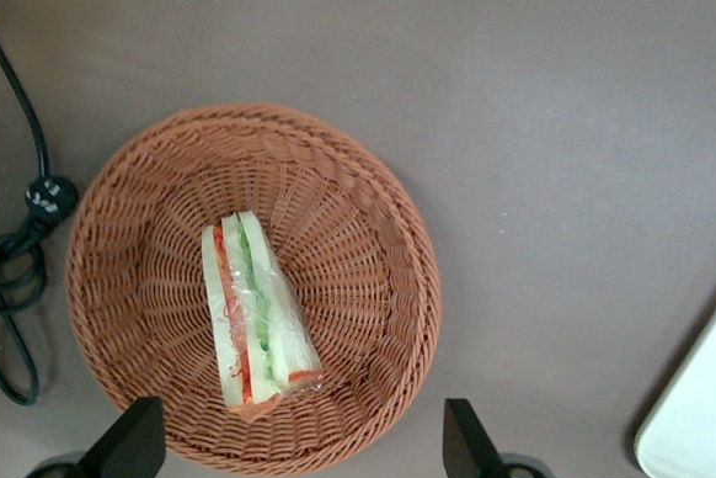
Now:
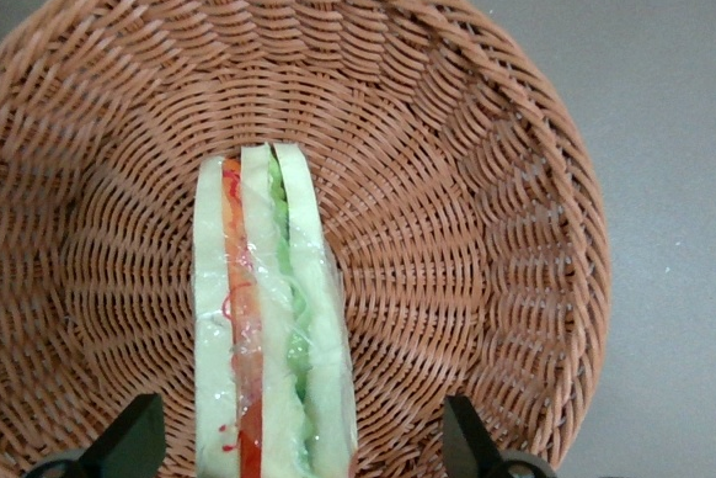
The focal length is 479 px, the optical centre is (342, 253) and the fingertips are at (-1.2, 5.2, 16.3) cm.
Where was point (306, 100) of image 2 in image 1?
[254, 179]
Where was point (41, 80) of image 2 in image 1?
[108, 207]
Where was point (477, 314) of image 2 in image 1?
[383, 284]
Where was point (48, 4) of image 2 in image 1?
[103, 170]
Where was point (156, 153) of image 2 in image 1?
[177, 227]
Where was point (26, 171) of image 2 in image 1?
[110, 255]
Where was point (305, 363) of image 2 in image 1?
[265, 331]
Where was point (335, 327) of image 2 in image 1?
[279, 311]
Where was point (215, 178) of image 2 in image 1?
[210, 239]
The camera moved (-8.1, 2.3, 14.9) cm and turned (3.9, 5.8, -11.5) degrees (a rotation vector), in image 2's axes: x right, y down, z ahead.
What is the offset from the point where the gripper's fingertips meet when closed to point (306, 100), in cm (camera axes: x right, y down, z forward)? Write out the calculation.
In image 1: (254, 179)
Lens distortion: small
Corrected for the turn = (254, 179) rotated by (-3.9, -5.8, 11.5) degrees = (218, 190)
Shift in y = 190 - 100 = 90 px
Pixels from centre = 190 - 253 = -63 px
Depth = (focal length * move down - pixels from centre * move ahead) / shift = (479 * 2.3 - (-63) * 14.9) / 90 = (1101.7 - (-938.7)) / 90 = 2040.4 / 90 = 22.7 cm
Right of the camera = (x - centre x) * depth / focal length = (306 - 342) * 22.7 / 479 = -1.7 cm
Down from the camera = (y - centre y) * depth / focal length = (100 - 253) * 22.7 / 479 = -7.3 cm
From the fingertips = (right, down, depth) - fingertips = (-1.7, -7.3, 22.7) - (-1.2, 5.2, 16.3) = (-0.5, -12.5, 6.4) cm
Would closing now pinch that exact spot? no
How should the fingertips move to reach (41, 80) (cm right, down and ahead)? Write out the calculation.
In image 1: (108, 207)
Lens distortion: small
Corrected for the turn = (108, 207) rotated by (-3.9, -5.8, 11.5) degrees = (59, 185)
Shift in y = 185 - 80 = 105 px
Pixels from centre = 185 - 253 = -68 px
Depth = (focal length * move down - pixels from centre * move ahead) / shift = (479 * 2.3 - (-68) * 14.9) / 105 = (1101.7 - (-1013.2)) / 105 = 2114.9 / 105 = 20.1 cm
Right of the camera: about -12.8 cm
Down from the camera: about -7.3 cm
From the fingertips = (right, down, depth) - fingertips = (-12.8, -7.3, 20.1) - (-1.2, 5.2, 16.3) = (-11.6, -12.5, 3.8) cm
Would closing now pinch that exact spot? no
